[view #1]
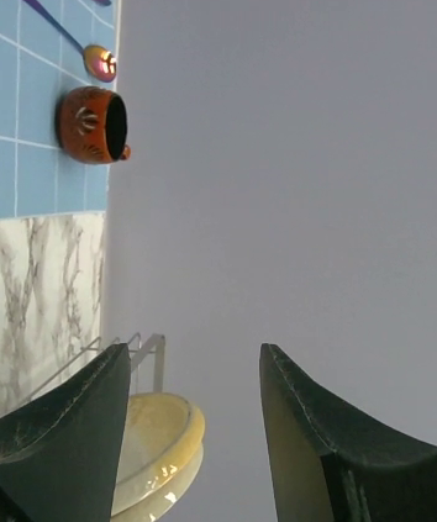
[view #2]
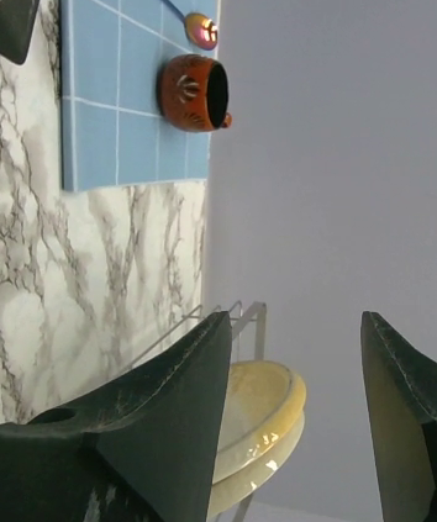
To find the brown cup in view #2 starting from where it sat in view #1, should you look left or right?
right

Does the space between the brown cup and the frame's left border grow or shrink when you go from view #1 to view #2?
grow

